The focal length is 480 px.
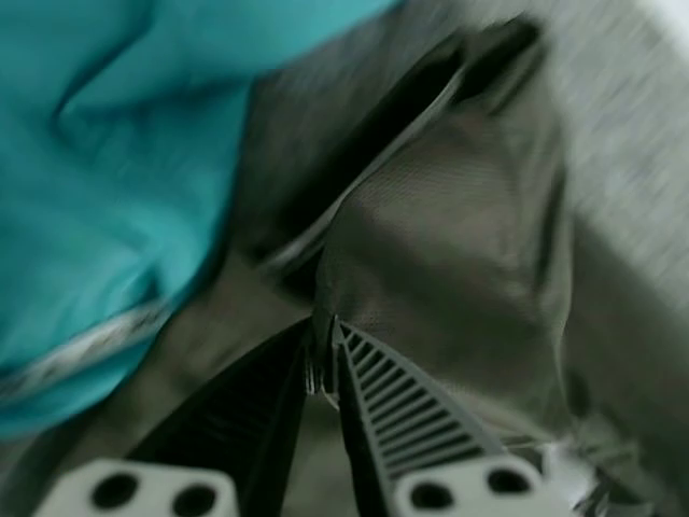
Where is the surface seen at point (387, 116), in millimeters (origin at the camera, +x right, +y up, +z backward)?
(17, 56, -190)

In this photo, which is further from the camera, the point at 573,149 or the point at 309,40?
the point at 573,149

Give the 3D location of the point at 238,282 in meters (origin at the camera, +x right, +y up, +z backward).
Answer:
(-0.039, -0.009, -0.178)

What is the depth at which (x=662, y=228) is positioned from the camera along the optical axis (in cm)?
22.1

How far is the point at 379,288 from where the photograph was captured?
0.622ft

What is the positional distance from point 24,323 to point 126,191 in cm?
5.2

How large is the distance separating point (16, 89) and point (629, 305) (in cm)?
24.4

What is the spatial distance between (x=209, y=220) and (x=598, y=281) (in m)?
0.166

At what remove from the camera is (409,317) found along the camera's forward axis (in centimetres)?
19.3

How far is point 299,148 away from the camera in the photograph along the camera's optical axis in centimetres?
18.4

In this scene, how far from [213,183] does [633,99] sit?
18.5 centimetres

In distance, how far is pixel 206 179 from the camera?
6.51 inches

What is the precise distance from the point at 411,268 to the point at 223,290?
73 millimetres

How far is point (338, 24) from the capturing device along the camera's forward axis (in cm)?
18.3

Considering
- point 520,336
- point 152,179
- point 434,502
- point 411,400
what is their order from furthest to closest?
1. point 520,336
2. point 152,179
3. point 411,400
4. point 434,502

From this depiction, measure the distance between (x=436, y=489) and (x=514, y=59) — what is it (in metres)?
0.178

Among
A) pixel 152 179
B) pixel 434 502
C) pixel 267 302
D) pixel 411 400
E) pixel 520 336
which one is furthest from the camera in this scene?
pixel 520 336

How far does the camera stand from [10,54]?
0.137 metres

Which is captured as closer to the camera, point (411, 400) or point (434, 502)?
point (434, 502)

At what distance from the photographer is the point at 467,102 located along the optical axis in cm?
19.5

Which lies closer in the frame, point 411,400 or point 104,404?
point 411,400

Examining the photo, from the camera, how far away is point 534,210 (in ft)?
0.668

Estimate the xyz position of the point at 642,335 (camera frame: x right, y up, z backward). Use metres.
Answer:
(0.133, -0.034, -0.219)
